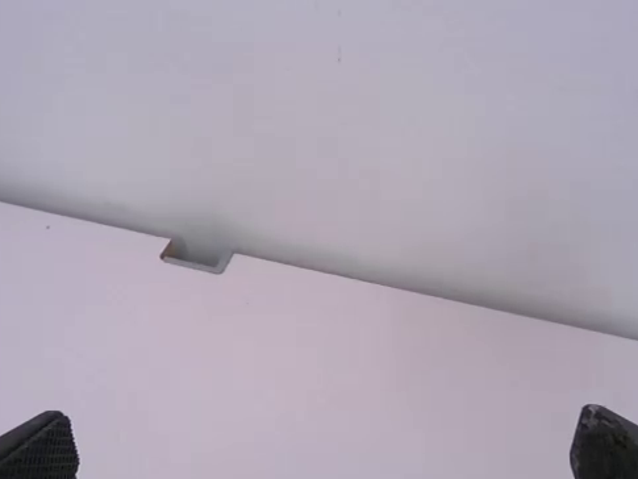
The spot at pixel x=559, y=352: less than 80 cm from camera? Yes
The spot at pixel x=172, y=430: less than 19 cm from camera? No
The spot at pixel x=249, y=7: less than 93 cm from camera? Yes
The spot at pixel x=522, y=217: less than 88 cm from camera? Yes
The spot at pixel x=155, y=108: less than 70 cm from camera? Yes
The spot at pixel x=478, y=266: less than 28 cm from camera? No
